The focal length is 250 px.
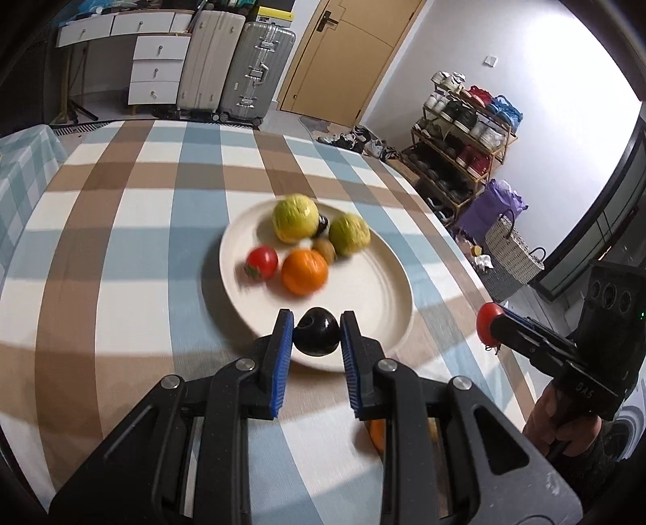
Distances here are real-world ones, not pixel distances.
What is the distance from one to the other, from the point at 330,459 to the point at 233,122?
1751mm

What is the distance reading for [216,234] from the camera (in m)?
0.230

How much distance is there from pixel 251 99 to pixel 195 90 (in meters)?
0.384

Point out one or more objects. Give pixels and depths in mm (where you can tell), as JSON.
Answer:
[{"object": "counter", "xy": [121, 250], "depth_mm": 171}, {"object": "cream plate", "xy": [388, 291], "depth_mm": 261}, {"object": "dark plum", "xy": [316, 338], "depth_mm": 114}, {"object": "smaller tomato", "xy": [263, 263], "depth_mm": 196}, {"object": "small brown kiwi", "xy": [325, 249]}, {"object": "orange", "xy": [304, 271], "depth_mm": 201}]

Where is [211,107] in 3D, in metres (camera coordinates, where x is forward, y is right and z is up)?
(1.321, -0.692, 0.955)

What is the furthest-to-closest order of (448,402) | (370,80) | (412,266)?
(370,80) → (412,266) → (448,402)

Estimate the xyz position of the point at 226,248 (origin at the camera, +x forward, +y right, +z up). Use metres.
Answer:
(0.198, -0.076, 0.004)

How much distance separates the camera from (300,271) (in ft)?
0.659

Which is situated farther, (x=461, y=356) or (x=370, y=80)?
(x=370, y=80)

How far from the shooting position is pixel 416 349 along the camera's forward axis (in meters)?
0.233

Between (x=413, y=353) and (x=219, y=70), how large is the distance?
5.531ft

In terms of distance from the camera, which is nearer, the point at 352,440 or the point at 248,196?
the point at 352,440

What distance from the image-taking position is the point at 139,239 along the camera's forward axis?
7.37 inches

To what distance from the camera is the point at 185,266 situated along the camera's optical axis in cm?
19.3

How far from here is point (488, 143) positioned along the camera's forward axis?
1.120 metres

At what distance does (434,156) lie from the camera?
162.0 cm

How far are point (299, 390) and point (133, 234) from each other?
201 millimetres

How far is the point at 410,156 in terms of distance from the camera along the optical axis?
1666mm
